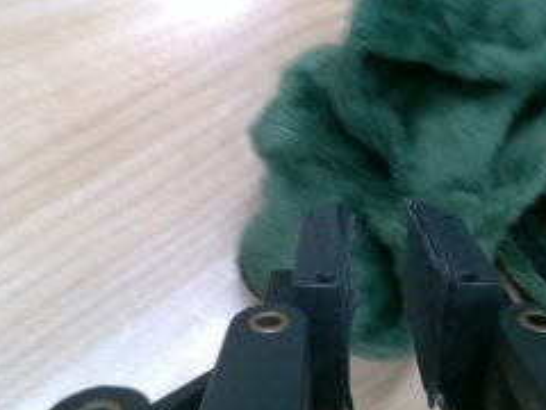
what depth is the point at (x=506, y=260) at Approximately 16.5 cm.
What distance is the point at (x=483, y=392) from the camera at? Depth: 7.5 cm.
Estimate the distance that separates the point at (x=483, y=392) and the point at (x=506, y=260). The distance is about 10.3 cm.
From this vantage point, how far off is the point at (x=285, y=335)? Somewhere near 6.8 cm.
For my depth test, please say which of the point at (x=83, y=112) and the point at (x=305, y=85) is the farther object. The point at (x=83, y=112) is the farther one.
